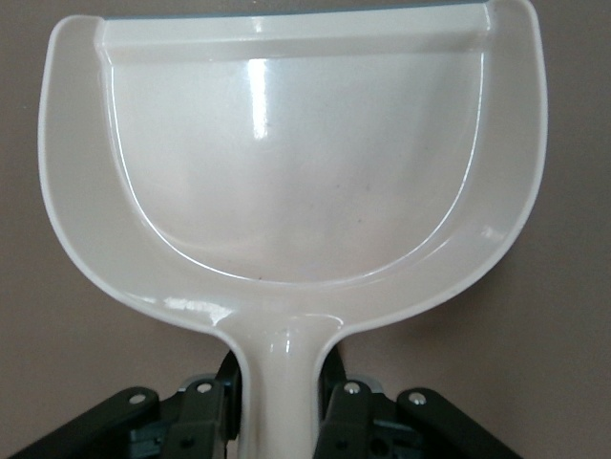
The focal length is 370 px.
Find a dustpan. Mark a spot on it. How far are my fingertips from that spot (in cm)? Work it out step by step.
Where the fingertips would meet: at (285, 373), depth ≈ 16.4 cm
Dustpan: at (281, 185), depth ≈ 20.0 cm
Ahead = object depth − fingertip depth = 20.0 − 16.4 = 3.6 cm
Right of the fingertips ≈ -0.4 cm
Down from the fingertips ≈ -8.8 cm
Distance = √(ahead² + right² + down²) = √(3.6² + (-0.4)² + (-8.8)²) = 9.5 cm
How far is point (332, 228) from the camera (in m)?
0.198
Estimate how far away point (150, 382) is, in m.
0.208
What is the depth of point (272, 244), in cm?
20.0
